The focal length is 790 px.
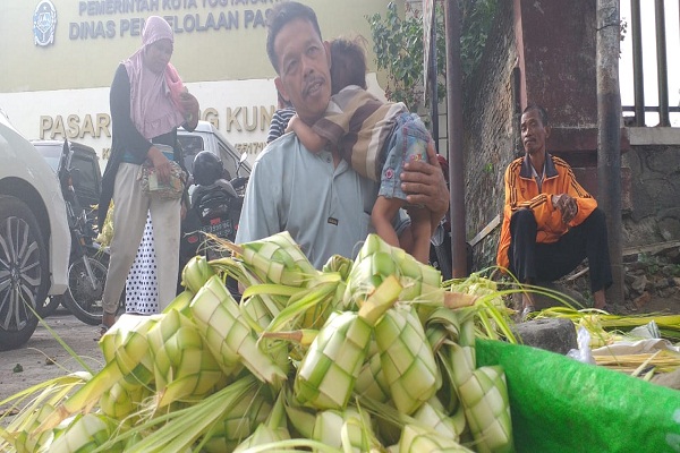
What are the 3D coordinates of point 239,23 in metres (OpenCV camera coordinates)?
(-2.60, -5.27, 20.47)

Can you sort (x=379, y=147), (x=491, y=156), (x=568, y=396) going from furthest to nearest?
(x=491, y=156), (x=379, y=147), (x=568, y=396)

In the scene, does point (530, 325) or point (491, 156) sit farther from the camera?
point (491, 156)

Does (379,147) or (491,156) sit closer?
(379,147)

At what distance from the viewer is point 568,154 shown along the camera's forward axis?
5.86 m

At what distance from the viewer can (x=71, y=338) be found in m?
6.81

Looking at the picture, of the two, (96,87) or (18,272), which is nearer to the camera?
(18,272)

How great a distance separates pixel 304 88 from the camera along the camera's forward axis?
2602 mm

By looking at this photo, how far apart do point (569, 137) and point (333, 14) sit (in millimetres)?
15041

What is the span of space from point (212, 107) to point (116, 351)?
19372 mm

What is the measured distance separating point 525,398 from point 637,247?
6.27 metres

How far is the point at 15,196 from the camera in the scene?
5367mm

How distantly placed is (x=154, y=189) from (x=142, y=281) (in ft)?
2.30

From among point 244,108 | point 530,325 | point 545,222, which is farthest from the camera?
point 244,108

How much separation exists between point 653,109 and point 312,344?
24.0 feet

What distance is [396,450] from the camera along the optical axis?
2.63 feet

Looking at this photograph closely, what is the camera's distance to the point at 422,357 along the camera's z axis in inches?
32.8

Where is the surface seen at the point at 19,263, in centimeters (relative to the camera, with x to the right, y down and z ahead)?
(-215, 25, 530)

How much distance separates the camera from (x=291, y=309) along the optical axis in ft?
2.97

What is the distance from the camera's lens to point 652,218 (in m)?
6.87

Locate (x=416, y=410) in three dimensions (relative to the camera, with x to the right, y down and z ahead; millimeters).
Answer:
(82, 198, 847)

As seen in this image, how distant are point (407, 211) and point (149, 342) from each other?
1.78m

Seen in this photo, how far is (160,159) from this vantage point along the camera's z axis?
5.36 meters
